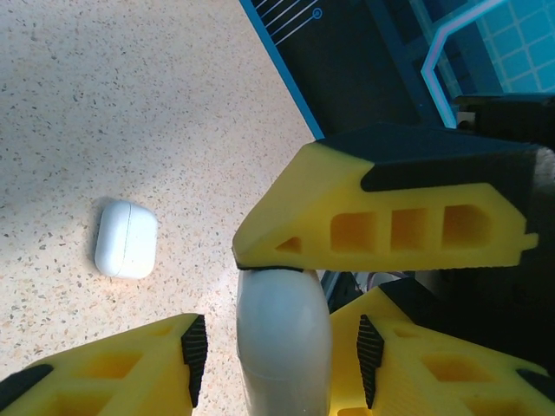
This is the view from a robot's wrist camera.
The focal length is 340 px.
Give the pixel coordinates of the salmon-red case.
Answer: Not in the image.
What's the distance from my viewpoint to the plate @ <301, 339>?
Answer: Plate not visible.
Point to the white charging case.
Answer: <127, 240>
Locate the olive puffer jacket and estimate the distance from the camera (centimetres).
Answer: Not in view.
